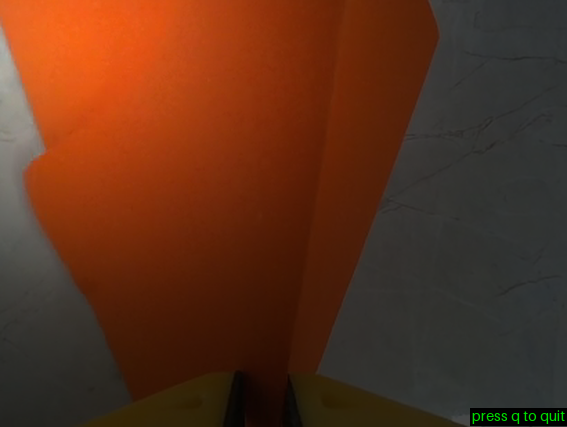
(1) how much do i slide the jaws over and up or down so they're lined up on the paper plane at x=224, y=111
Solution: Before approaching the paper plane at x=224, y=111, the arm must first move 8 mm to the left and 37 mm up.
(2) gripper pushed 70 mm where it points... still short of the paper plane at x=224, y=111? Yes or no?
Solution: No.
